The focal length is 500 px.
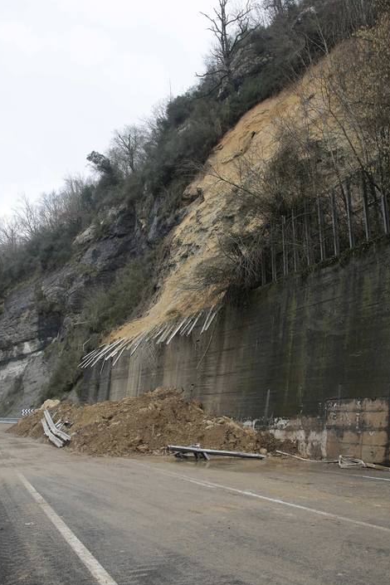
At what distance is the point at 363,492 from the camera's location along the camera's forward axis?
7.96 m

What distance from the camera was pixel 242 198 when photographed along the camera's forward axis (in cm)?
1951

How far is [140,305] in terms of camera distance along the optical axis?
34.5m

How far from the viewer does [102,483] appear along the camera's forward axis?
958cm

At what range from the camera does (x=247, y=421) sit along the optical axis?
1635 cm

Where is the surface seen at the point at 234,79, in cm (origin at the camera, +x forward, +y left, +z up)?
(3725, -287, 1557)

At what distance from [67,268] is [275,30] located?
28.3 m

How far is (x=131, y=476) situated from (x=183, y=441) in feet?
18.6

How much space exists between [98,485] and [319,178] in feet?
44.2

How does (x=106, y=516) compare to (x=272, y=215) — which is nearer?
(x=106, y=516)

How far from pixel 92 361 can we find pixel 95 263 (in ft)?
49.7

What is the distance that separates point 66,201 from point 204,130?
43.1 metres

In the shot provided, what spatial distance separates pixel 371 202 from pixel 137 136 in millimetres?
46036

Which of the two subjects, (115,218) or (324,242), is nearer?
(324,242)

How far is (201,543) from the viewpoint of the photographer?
5032 millimetres

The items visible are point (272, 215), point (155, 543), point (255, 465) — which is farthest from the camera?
point (272, 215)

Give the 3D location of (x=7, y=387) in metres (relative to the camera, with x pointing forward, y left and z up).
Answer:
(50.09, 18.91, -9.52)

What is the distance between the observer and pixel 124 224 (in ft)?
145

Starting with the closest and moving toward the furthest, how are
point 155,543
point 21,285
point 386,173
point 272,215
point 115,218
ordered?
point 155,543, point 386,173, point 272,215, point 115,218, point 21,285

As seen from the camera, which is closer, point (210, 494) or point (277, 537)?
point (277, 537)

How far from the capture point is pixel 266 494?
7.85 metres

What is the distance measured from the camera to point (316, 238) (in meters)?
17.3

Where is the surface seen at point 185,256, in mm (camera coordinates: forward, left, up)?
(30451, 583, 2147)
